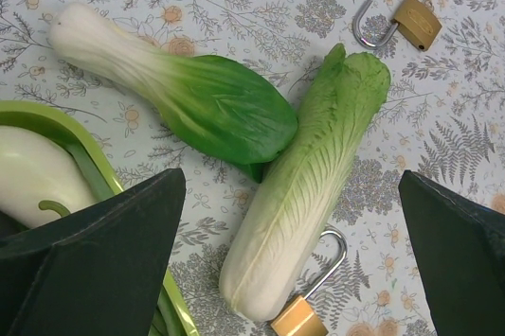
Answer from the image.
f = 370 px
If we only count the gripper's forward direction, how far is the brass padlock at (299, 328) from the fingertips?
About 0.4 inches.
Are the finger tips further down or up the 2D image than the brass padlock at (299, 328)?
Up.
